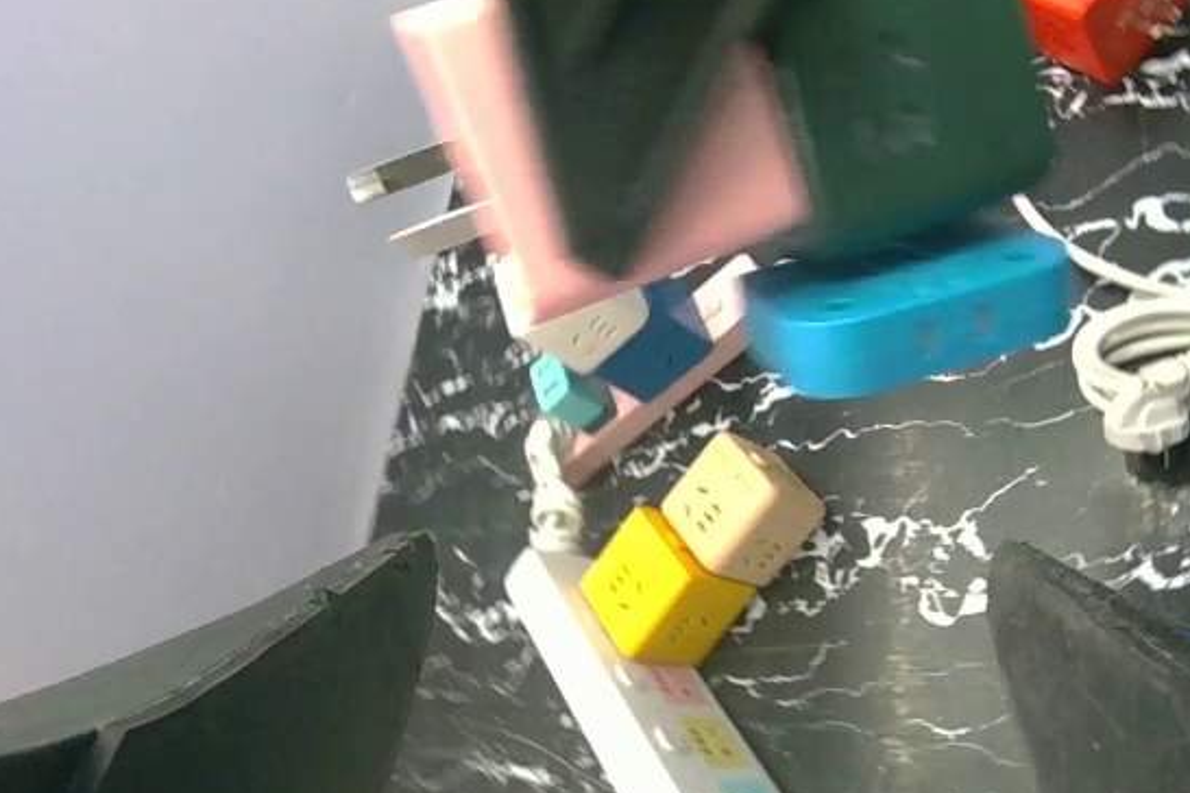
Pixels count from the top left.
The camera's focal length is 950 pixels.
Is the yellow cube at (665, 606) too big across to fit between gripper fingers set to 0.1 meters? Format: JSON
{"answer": false}
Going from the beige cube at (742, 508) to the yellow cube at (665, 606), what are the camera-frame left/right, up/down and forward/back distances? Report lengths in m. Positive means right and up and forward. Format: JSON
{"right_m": -0.039, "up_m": -0.050, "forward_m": 0.001}
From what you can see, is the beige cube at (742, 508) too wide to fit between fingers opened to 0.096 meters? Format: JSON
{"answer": false}
